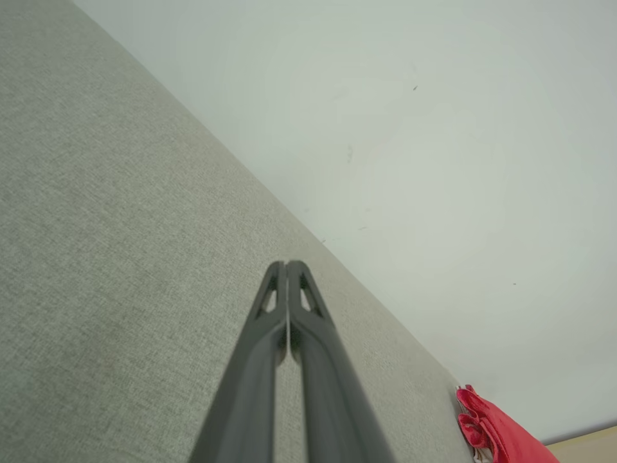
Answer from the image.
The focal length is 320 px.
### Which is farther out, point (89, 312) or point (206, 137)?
point (206, 137)

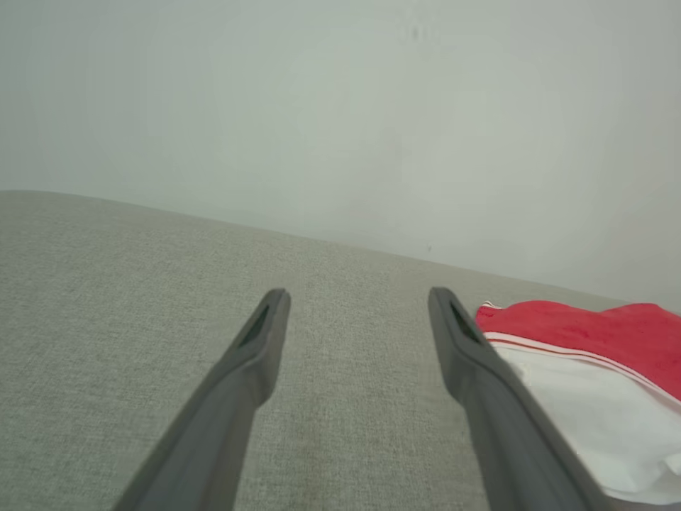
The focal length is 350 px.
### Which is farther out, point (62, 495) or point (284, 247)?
point (284, 247)

